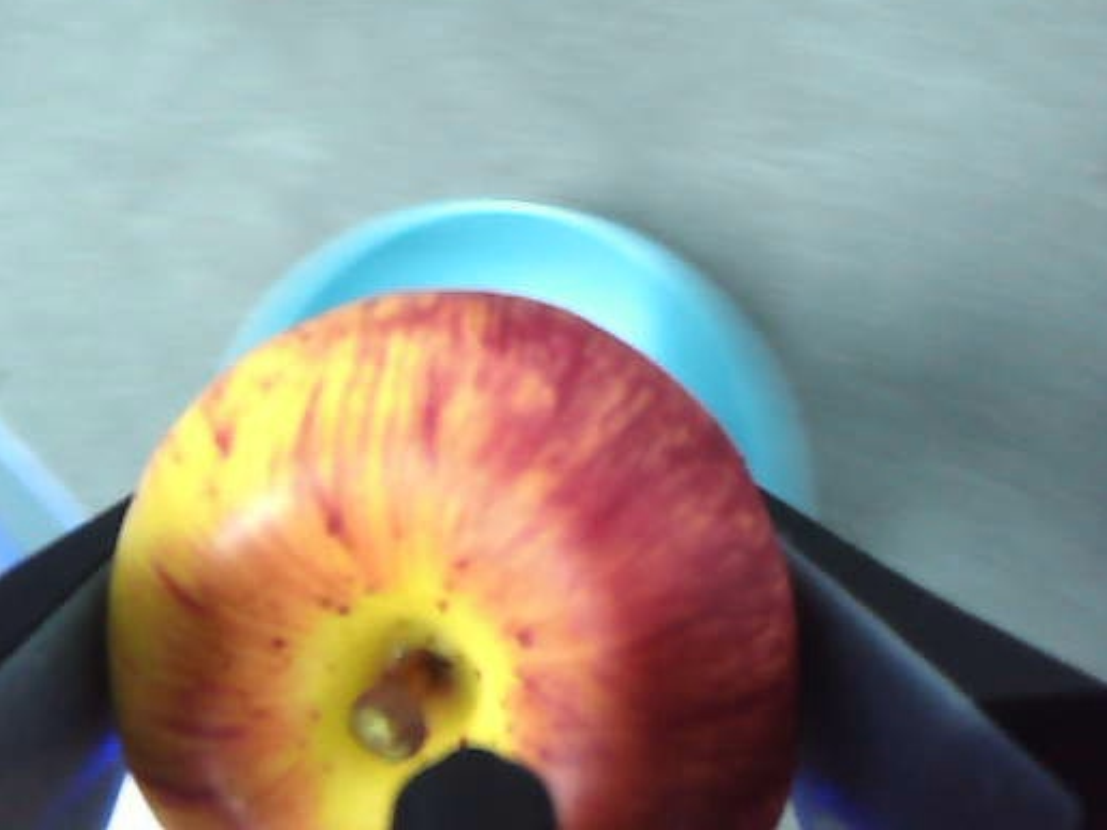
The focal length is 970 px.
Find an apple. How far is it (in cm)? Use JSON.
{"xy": [446, 527], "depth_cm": 8.4}
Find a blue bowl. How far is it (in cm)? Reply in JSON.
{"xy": [574, 261], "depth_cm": 24.5}
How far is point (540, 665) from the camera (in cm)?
8.3
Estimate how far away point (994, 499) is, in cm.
23.6
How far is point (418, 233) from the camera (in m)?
0.234
